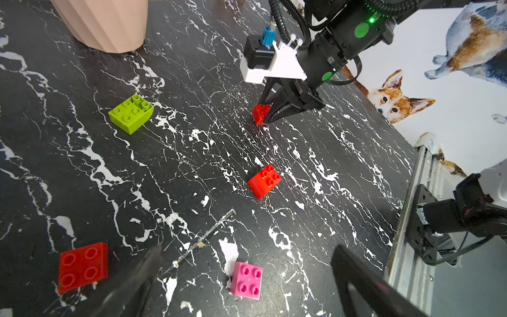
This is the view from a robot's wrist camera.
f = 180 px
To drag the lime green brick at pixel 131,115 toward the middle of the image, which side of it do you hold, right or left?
right
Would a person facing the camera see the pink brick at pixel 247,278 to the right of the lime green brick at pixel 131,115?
no
